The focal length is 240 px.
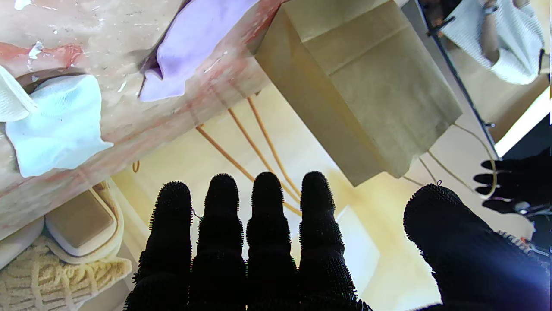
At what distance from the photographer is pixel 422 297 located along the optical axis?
2.283 ft

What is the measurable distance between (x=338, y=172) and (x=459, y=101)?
664 millimetres

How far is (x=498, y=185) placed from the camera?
0.388 metres

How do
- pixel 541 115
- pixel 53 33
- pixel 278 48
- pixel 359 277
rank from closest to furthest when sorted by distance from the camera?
1. pixel 53 33
2. pixel 278 48
3. pixel 359 277
4. pixel 541 115

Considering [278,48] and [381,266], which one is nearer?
[278,48]

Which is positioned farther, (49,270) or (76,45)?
(49,270)

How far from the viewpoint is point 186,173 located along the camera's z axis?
57.6 centimetres

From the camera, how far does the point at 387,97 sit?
0.325m

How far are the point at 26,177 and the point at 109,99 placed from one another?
15.0cm

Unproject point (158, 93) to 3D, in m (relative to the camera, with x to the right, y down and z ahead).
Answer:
(-0.137, -0.078, 0.282)

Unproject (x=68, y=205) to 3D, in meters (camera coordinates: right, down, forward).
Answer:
(-0.416, 0.097, 0.477)

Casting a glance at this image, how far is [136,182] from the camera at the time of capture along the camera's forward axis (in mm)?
534

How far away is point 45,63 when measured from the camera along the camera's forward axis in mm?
161

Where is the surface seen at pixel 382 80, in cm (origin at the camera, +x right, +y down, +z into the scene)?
(15.4, -10.8, 32.9)

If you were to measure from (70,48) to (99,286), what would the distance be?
0.467 m

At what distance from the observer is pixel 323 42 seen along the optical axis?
309mm

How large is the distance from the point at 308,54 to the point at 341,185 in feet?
1.654

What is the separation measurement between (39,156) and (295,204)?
0.531m

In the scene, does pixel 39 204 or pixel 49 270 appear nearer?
pixel 39 204

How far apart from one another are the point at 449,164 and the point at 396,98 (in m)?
0.784

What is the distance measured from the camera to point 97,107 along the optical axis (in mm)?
235

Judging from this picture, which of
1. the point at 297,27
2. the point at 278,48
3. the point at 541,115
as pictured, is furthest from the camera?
the point at 541,115

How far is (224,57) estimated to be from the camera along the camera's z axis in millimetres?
320
